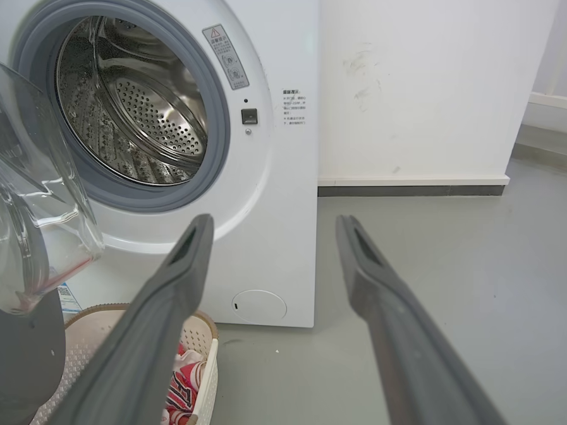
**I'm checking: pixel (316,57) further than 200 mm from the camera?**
Yep

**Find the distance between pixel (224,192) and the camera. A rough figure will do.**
518 mm

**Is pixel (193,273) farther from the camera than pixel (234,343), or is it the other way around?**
Pixel (234,343)

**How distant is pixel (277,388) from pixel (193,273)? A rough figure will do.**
607 mm

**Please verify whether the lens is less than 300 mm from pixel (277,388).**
Nope

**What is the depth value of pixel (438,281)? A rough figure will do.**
816 mm

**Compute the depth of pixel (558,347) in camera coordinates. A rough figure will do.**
648 mm

